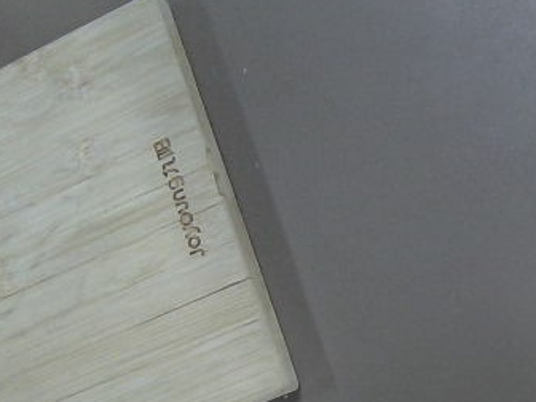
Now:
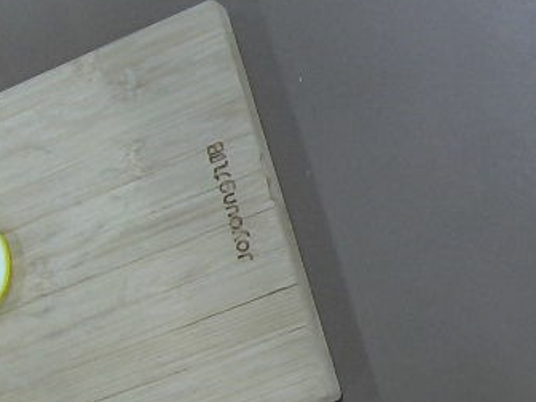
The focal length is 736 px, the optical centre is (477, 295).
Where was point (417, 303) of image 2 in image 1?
[368, 292]
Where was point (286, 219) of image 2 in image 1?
[235, 213]
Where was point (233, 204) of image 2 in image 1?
[183, 201]
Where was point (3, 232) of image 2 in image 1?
out of view
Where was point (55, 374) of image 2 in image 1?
[20, 374]
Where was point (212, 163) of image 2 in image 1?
[160, 160]
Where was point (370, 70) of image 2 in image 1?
[313, 58]
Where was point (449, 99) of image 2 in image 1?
[392, 85]
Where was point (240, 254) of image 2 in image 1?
[191, 250]
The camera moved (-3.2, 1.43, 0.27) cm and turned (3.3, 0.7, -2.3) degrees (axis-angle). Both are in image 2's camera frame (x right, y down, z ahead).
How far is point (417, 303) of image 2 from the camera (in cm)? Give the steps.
Match in image 1: (368, 292)
Lens distortion: small
With the camera's turn undone = (368, 292) rotated by (-3.3, -0.7, 2.3) degrees = (358, 330)
Disparity in x = 358 - 417 = -59 px
Pixels from centre = 358 - 477 = -119 px
Depth = (focal length * move right - pixels from centre * move ahead) / disparity = (736 * (-3.2) - (-119) * 0.27) / (-59) = (-2355.2 - (-32.13)) / (-59) = -2323.07 / (-59) = 39.4 cm
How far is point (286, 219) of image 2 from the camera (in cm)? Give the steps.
Match in image 1: (235, 213)
Lens distortion: small
With the camera's turn undone = (235, 213) rotated by (-3.3, -0.7, 2.3) degrees = (229, 246)
Disparity in x = 229 - 286 = -57 px
Pixels from centre = 229 - 477 = -248 px
Depth = (focal length * move right - pixels from centre * move ahead) / disparity = (736 * (-3.2) - (-248) * 0.27) / (-57) = (-2355.2 - (-66.96)) / (-57) = -2288.24 / (-57) = 40.1 cm
